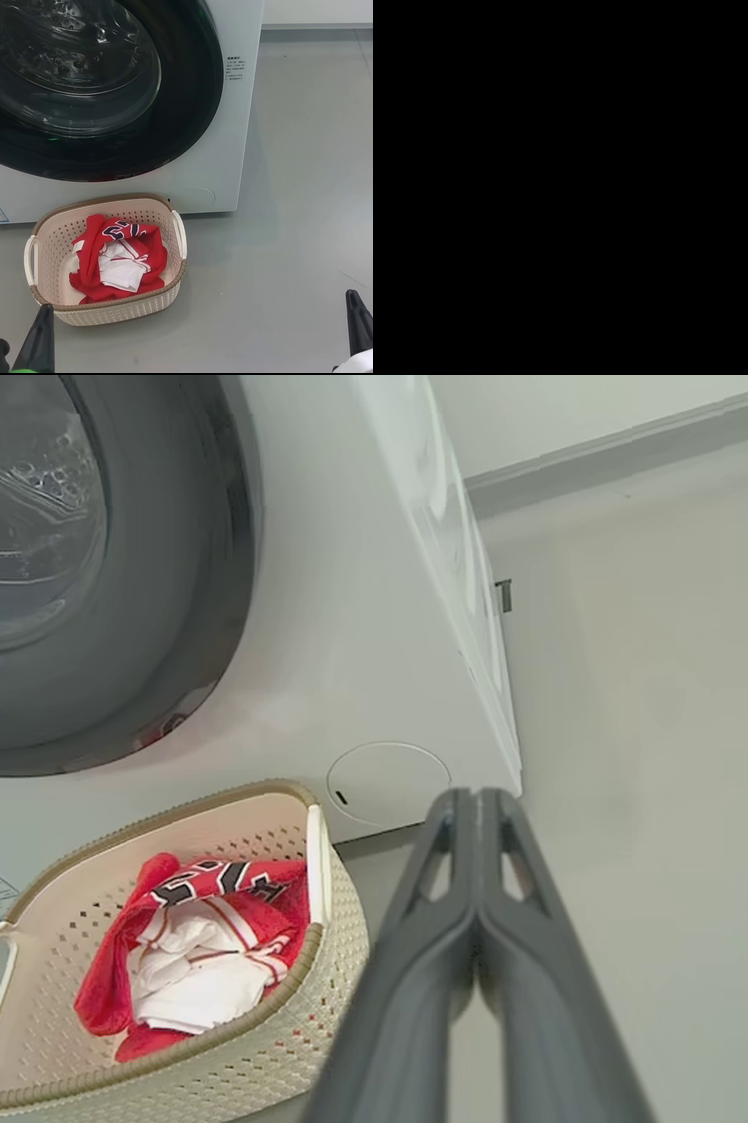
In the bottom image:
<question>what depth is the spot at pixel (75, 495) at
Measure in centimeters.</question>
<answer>I'd estimate 50.1 centimeters.</answer>
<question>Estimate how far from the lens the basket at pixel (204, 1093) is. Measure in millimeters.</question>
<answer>The basket at pixel (204, 1093) sits about 474 millimeters away.</answer>
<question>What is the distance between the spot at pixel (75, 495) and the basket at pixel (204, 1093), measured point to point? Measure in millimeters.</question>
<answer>Just about 412 millimeters.</answer>
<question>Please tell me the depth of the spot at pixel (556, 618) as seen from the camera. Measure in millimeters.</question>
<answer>About 859 millimeters from the camera.</answer>
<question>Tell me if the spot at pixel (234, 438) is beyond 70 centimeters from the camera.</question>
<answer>no</answer>
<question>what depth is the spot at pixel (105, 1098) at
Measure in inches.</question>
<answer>It's 18.2 inches away.</answer>
